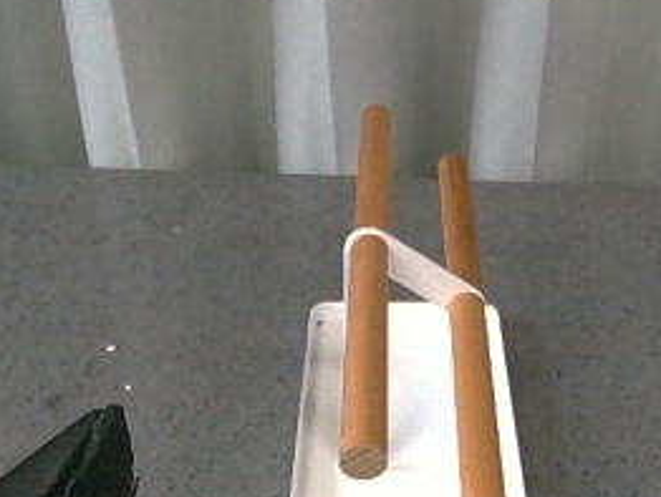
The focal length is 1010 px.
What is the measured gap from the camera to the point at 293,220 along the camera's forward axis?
69.6cm

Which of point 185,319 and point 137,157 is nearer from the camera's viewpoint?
point 185,319

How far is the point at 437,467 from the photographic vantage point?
480 millimetres

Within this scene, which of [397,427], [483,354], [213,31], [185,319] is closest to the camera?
[483,354]

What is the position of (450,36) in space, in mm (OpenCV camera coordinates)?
(85, -150, 705)

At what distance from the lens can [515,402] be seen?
0.52 meters

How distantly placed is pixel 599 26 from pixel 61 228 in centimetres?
38.6

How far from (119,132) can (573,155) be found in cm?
32.7

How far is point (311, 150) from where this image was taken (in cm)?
74.3

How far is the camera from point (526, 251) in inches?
25.94

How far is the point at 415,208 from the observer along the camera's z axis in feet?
2.33

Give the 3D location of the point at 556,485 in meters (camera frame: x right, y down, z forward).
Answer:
(0.107, 0.112, 0.470)

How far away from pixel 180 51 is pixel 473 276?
0.37 m

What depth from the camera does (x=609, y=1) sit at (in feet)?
2.17

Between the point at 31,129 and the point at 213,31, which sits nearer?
the point at 213,31

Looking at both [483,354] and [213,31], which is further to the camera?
[213,31]

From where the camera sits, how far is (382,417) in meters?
0.31

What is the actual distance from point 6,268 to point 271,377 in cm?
20.5

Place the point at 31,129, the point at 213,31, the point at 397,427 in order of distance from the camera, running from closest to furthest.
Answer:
the point at 397,427 < the point at 213,31 < the point at 31,129

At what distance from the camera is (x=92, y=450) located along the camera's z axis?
93mm

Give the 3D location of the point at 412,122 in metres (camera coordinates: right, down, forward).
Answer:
(0.061, -0.092, 0.735)

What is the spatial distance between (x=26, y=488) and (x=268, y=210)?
2.054 ft

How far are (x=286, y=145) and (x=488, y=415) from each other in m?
0.43
